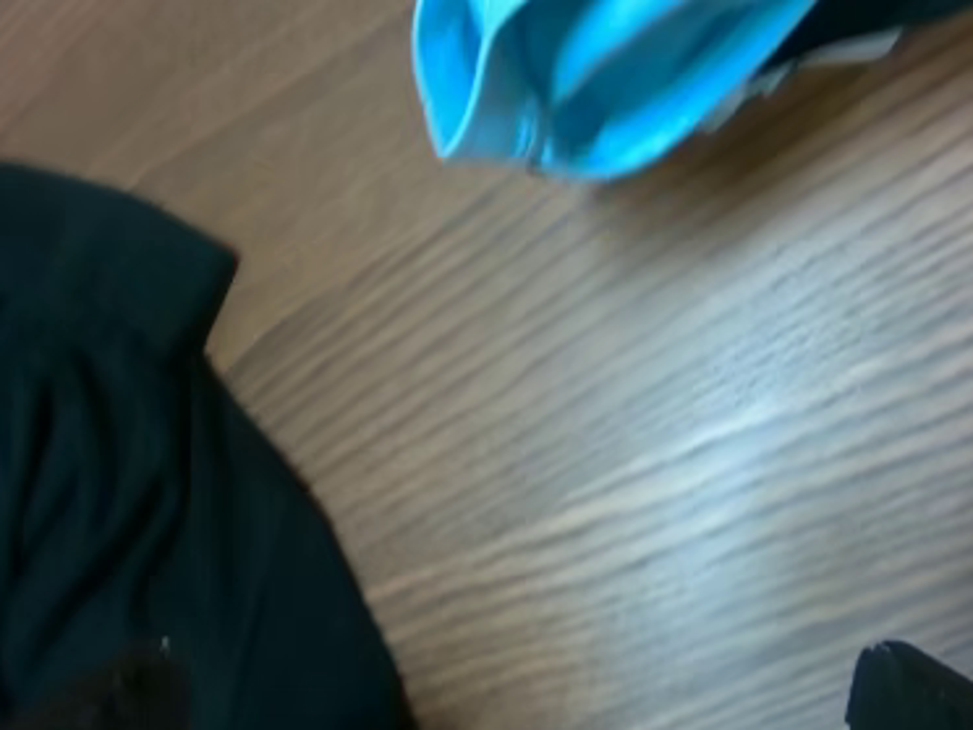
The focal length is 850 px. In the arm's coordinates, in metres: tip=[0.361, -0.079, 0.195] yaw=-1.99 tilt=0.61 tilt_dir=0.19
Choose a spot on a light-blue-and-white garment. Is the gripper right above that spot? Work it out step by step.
Light-blue-and-white garment: at (605, 11)
Spot straight below the gripper: (746, 511)
Gap right in the picture ≈ -0.011 m
Gap up in the picture ≈ 0.116 m
Picture right, in the arm's axes = (cos(yaw), sin(yaw)) = (cos(-1.99), sin(-1.99)) = (-0.407, -0.913)
Picture up, in the arm's axes = (-sin(yaw), cos(yaw)) = (0.913, -0.407)
Move = gap right × picture right + gap up × picture up = -0.011 × (-0.407, -0.913) + 0.116 × (0.913, -0.407) = (0.110, -0.037) m
New position = tip + move = (0.361, -0.079) + (0.110, -0.037) = (0.471, -0.116) m
Distance to move = √(0.110² + (-0.037)²) = 0.116 m
Lined up (within 0.02 m)? 0.116 ≥ 0.02, so no
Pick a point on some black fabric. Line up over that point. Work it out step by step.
Black fabric: at (74, 519)
Spot straight below the gripper: (746, 511)
Gap right in the picture ≈ -0.305 m
Gap up in the picture ≈ -0.016 m
Picture right, in the arm's axes = (cos(yaw), sin(yaw)) = (cos(-1.99), sin(-1.99)) = (-0.407, -0.913)
Picture up, in the arm's axes = (-sin(yaw), cos(yaw)) = (0.913, -0.407)
Move = gap right × picture right + gap up × picture up = -0.305 × (-0.407, -0.913) + (-0.016) × (0.913, -0.407) = (0.110, 0.285) m
New position = tip + move = (0.361, -0.079) + (0.110, 0.285) = (0.471, 0.206) m
Distance to move = √(0.110² + 0.285²) = 0.305 m
Lined up already (within 0.02 m)? 0.305 ≥ 0.02, so no
